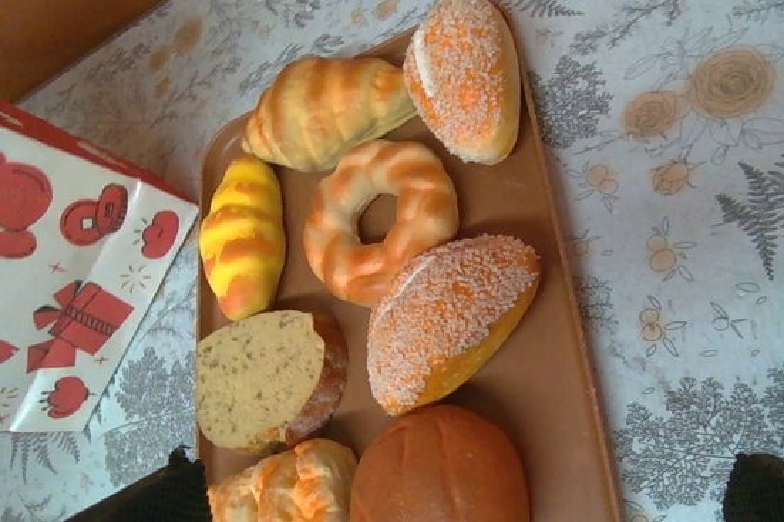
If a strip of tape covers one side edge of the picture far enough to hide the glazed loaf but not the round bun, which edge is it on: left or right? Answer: left
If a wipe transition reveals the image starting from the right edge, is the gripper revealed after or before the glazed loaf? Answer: before
